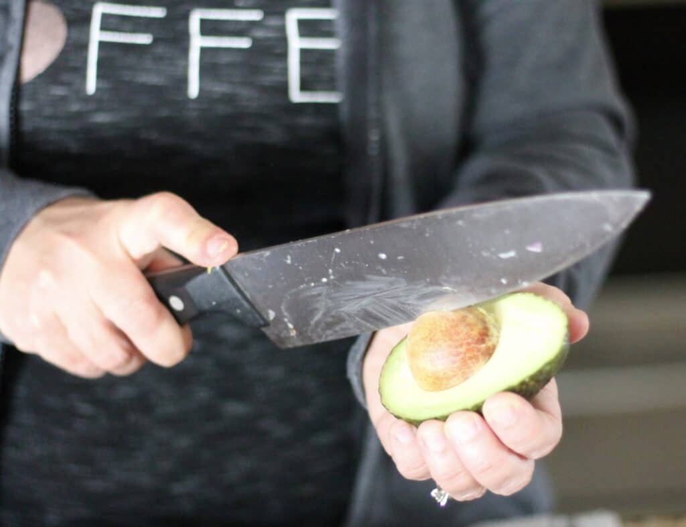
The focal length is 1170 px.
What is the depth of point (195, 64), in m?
0.762
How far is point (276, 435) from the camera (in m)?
0.880
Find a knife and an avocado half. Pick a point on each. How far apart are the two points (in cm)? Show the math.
Knife: pixel (401, 265), depth ≈ 61.0 cm
Avocado half: pixel (499, 373), depth ≈ 56.1 cm
Difference across the image ≈ 6.8 cm
Depth difference = 61.0 − 56.1 = 4.9 cm
Total distance = √(difference across the image² + depth difference²) = √(6.8² + 4.9²) = 8.4 cm
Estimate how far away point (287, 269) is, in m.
0.625
